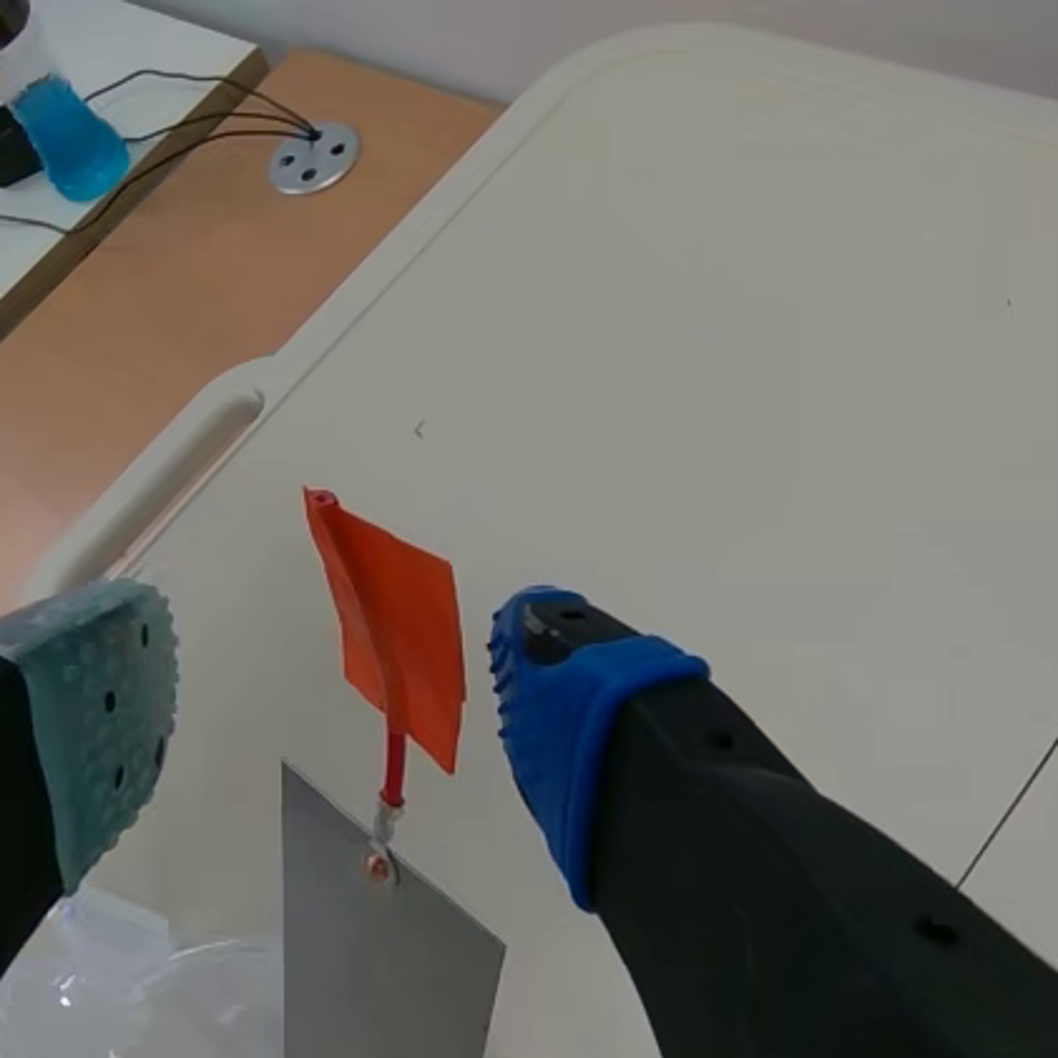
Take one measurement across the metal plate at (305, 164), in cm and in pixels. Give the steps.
Physical size: about 7.5 cm
Opposite edges: (273, 180), (358, 137)
Size in pixels = sqrt((358 - 273)^2 + (180 - 137)^2) = 95 px
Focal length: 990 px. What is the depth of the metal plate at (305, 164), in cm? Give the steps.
Distance from the camera = focal length * physical size / size in pixels = 990 * 7.5 / 95 = 78.2 cm
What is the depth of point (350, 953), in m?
0.157
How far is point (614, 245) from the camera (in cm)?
35.5
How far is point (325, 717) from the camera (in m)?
0.304
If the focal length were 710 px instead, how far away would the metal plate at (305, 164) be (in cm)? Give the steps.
Distance from the camera = focal length * physical size / size in pixels = 710 * 7.5 / 95 = 56.1 cm
